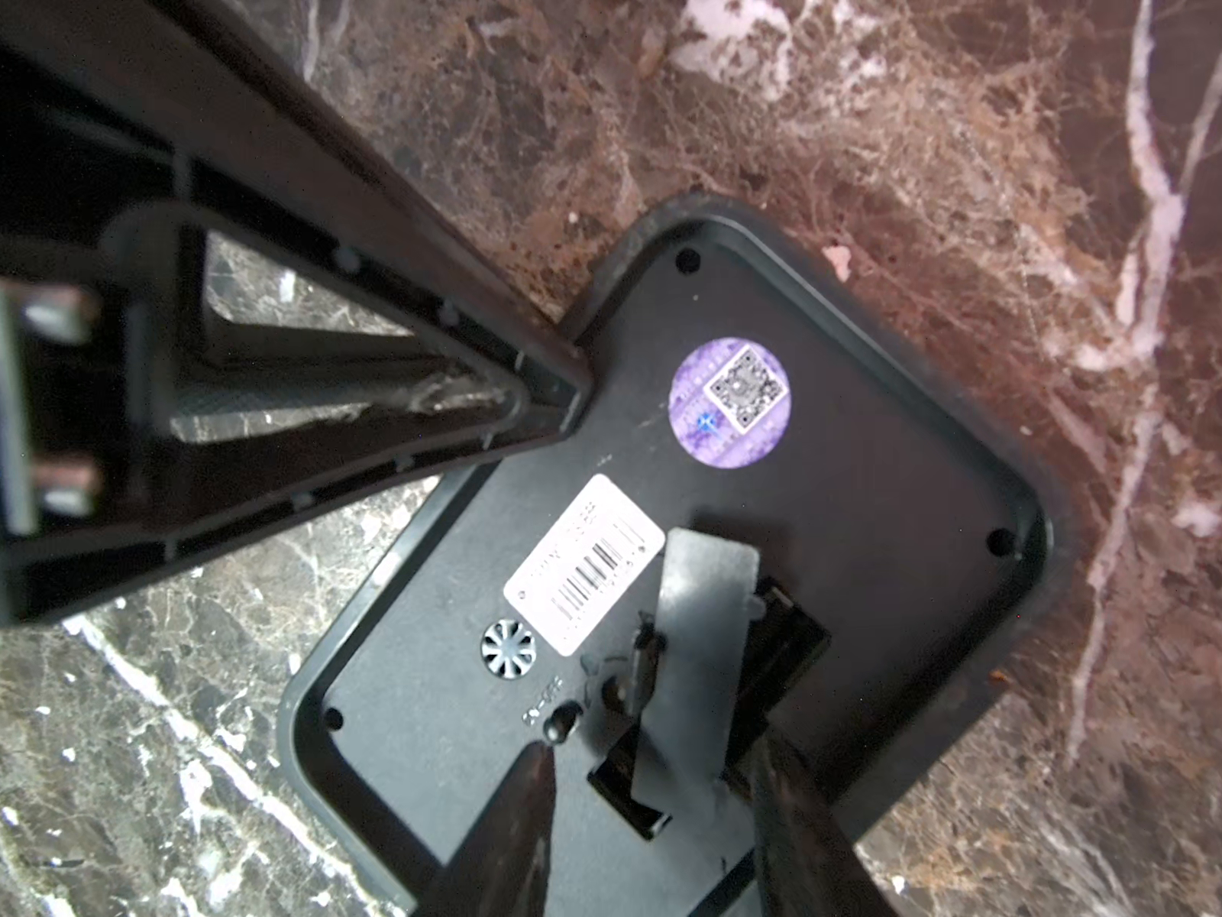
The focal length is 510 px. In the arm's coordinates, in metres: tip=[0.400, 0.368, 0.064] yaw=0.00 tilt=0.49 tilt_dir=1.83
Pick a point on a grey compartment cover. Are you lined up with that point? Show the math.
Grey compartment cover: at (703, 635)
Going straight down, the gripper lands at: (655, 748)
Error right in the picture ≈ 0.010 m
Error up in the picture ≈ 0.022 m
Picture right, in the arm's axes = (cos(yaw), sin(yaw)) = (cos(0.00), sin(0.00)) = (1.000, 0.000)
Picture up, in the arm's axes = (-sin(yaw), cos(yaw)) = (0.000, 1.000)
Move = error right * picture right + error up * picture up = 0.010 * (1.000, 0.000) + 0.022 * (0.000, 1.000) = (0.010, 0.022) m
Target = tip + move = (0.400, 0.368) + (0.010, 0.022) = (0.410, 0.390) m
Length of the move = sqrt(0.010^2 + 0.022^2) = 0.024 m
Lined up (within 0.02 m)? 0.024 >= 0.02, so no
